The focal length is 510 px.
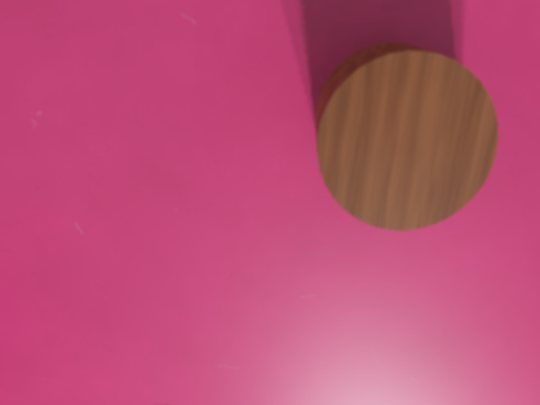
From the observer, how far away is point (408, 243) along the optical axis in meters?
0.213

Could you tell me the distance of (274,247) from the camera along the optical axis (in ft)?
0.714

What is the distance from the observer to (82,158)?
21.0 cm

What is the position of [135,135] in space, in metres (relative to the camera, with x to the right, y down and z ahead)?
(-0.052, -0.026, 0.205)

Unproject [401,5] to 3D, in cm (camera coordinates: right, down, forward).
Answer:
(4.7, -6.9, 18.2)

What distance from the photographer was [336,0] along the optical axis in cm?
18.3

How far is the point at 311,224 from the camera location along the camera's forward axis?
21.3 centimetres

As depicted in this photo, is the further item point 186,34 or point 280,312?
point 280,312

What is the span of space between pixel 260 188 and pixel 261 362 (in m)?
0.087

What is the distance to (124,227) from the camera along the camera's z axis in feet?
0.719

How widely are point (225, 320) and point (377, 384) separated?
81mm

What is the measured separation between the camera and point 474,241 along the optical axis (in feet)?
0.689

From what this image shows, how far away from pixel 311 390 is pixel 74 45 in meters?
0.179

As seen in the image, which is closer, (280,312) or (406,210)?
(406,210)

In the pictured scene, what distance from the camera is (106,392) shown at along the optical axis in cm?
25.1

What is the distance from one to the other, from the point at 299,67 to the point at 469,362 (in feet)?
0.515

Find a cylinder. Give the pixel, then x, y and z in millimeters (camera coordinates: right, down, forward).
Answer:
(403, 136), at (41, -20, 154)
